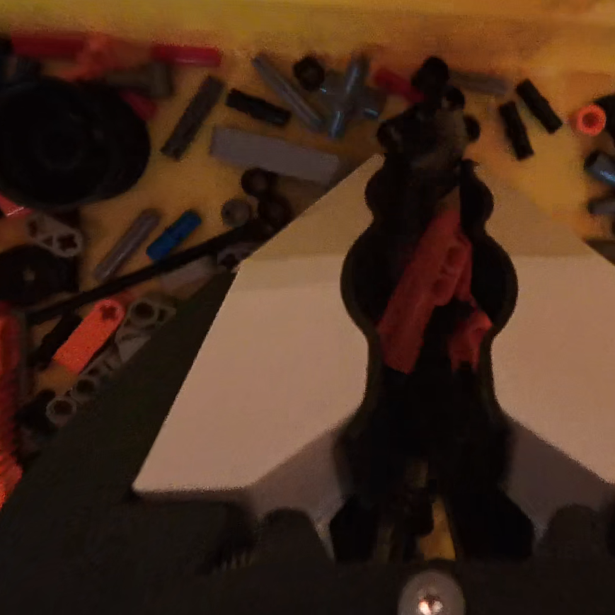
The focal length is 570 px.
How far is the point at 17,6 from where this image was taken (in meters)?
0.121

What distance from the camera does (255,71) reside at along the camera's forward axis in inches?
5.68

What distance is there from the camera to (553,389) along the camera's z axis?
72mm

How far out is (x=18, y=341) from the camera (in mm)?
171

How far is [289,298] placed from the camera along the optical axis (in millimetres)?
94

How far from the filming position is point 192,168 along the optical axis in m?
0.156

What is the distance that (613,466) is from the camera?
63mm

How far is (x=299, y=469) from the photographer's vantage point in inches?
2.84
